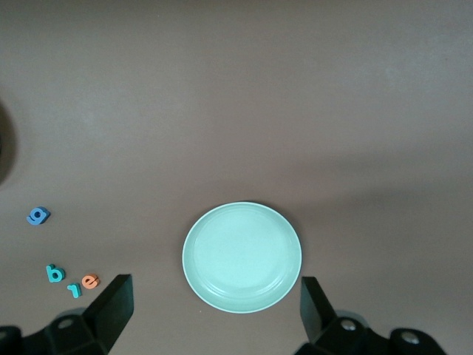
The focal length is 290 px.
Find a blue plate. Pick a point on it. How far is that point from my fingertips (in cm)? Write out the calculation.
Where the fingertips would meet: at (219, 282), depth ≈ 16.4 cm
Blue plate: at (242, 255), depth ≈ 49.5 cm
Ahead = object depth − fingertip depth = 49.5 − 16.4 = 33.1 cm
Right of the fingertips ≈ 1.7 cm
Down from the fingertips ≈ 7.3 cm
Straight-line distance = √(ahead² + right² + down²) = √(33.1² + 1.7² + 7.3²) = 33.9 cm
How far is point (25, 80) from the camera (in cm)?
44.9
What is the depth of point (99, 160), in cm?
47.1
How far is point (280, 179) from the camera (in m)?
0.475
